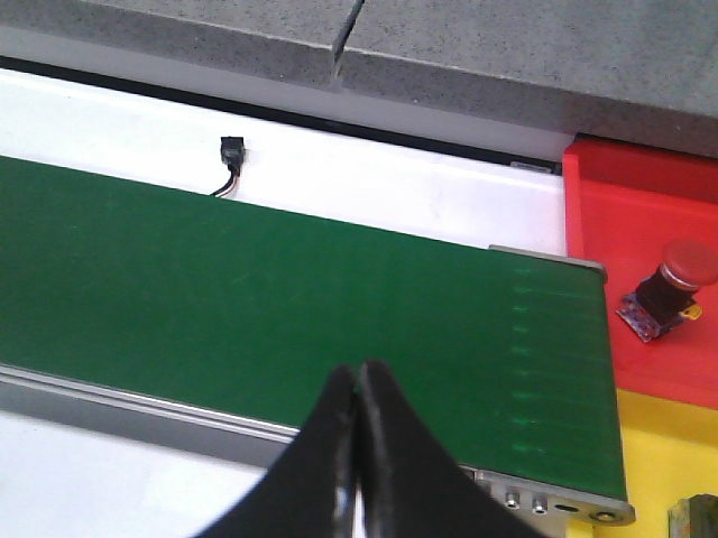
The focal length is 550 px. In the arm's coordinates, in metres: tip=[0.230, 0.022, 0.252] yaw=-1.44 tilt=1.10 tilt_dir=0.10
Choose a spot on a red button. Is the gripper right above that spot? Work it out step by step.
Red button: pixel (691, 260)
Where the gripper would land: below the image
Offset right in the image ≈ 0.223 m
Offset up in the image ≈ 0.187 m
Image right, in the arm's axes = (cos(yaw), sin(yaw)) = (cos(-1.44), sin(-1.44)) = (0.130, -0.991)
Image up, in the arm's axes = (-sin(yaw), cos(yaw)) = (0.991, 0.130)
Move = offset right × image right + offset up × image up = 0.223 × (0.130, -0.991) + 0.187 × (0.991, 0.130) = (0.214, -0.197) m
Target = tip + move = (0.230, 0.022) + (0.214, -0.197) = (0.444, -0.175) m
Length of the move = √(0.214² + (-0.197)²) = 0.291 m
Lined up (within 0.02 m)? 0.291 ≥ 0.02, so no
